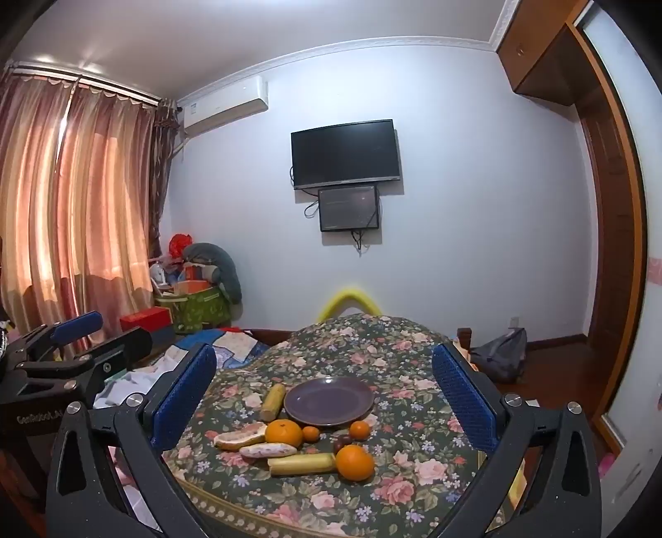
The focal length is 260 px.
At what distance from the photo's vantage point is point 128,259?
5.115 ft

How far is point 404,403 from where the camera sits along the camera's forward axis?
1.617 feet

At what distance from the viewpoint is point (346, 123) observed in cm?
154.3

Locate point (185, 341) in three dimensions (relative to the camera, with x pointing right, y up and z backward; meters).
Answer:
(-0.700, -0.339, -1.132)

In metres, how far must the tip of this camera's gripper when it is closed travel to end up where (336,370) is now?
0.600

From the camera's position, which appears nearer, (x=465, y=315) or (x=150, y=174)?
(x=465, y=315)

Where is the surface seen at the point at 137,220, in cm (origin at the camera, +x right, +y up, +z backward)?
(-150.5, 43.6, -164.4)

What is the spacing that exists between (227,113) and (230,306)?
1.645 m

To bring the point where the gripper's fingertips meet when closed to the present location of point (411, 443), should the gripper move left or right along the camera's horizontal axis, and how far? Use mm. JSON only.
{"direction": "right", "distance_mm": 159}

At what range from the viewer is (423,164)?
1.523m

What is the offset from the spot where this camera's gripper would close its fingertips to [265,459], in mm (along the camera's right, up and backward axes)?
(-100, -278, -215)

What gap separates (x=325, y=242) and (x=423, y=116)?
1.168 metres

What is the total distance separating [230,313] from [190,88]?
2218 mm

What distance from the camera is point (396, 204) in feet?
5.313

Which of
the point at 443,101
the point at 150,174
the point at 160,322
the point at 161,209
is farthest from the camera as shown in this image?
the point at 161,209

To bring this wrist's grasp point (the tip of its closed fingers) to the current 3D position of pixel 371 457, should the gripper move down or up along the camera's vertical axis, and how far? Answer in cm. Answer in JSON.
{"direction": "down", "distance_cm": 24.4}

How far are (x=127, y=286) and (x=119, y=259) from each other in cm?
21.5

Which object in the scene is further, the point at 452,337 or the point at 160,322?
the point at 452,337

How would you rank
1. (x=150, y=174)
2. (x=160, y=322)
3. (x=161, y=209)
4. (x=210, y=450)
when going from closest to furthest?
(x=210, y=450) → (x=160, y=322) → (x=150, y=174) → (x=161, y=209)

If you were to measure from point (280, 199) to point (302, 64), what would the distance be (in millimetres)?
1212

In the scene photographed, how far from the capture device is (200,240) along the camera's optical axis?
206.3 cm

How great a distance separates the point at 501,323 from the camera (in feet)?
5.072

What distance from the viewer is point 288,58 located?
5.167ft

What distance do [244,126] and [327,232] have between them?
45.77 inches

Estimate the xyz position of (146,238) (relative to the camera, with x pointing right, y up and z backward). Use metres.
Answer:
(-1.513, 0.312, -1.801)

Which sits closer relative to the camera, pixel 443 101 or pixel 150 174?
pixel 443 101

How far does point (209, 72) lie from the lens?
158.7 cm
